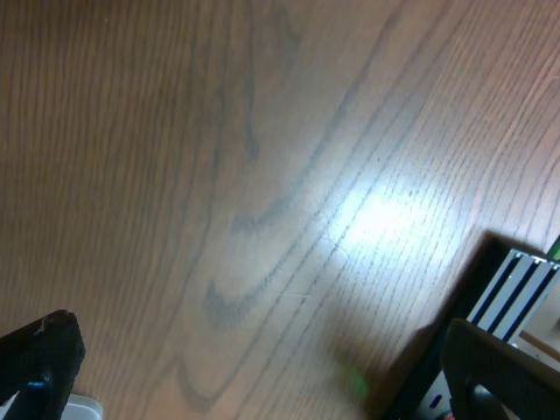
Which one is more in the foreground, the spot at pixel <28, 153> or the spot at pixel <494, 191>? -> The spot at pixel <28, 153>
Is it the case that the spot at pixel <387, 288> lies farther from the camera than the spot at pixel <159, 92>? -> Yes
Based on this photo, what's the distance between the spot at pixel <78, 246> and the spot at pixel <28, 240>? Give it in m. No need to be exact. -> 0.03 m
What depth would a depth sensor at the camera report for the spot at pixel <78, 246>? Give it in m. No need to be exact. -> 0.25 m
Of the spot at pixel <28, 240> and the spot at pixel <510, 146>, which has the smaller depth? -> The spot at pixel <28, 240>
Can you measure the spot at pixel <28, 153> to the spot at pixel <494, 191>? Give it in m. No need to be exact. -> 0.33 m
